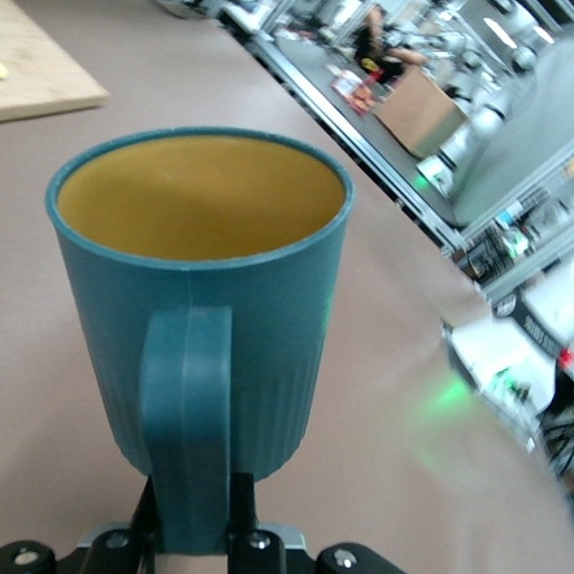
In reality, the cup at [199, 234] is 6.4 cm wide.
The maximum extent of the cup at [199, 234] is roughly 11.0 cm.
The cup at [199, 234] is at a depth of 17.0 cm.
